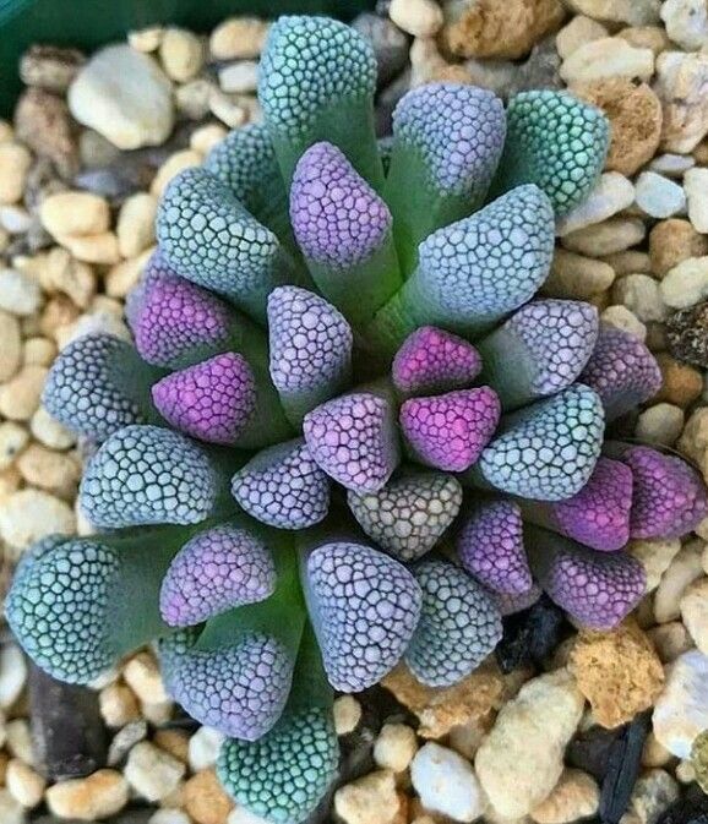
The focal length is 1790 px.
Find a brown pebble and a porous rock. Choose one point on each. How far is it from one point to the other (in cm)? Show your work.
Brown pebble: at (447, 698), depth ≈ 15.8 cm
Porous rock: at (529, 743), depth ≈ 15.7 cm
Gap in the image plane ≈ 0.8 cm
Depth gap = 15.8 − 15.7 = 0.1 cm
Straight-line distance = √(gap in the image plane² + depth gap²) = √(0.8² + 0.1²) = 0.8 cm
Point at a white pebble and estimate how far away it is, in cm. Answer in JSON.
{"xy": [124, 98], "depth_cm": 18.2}
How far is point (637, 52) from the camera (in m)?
0.166
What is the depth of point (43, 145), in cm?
18.5
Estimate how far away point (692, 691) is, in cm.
15.5
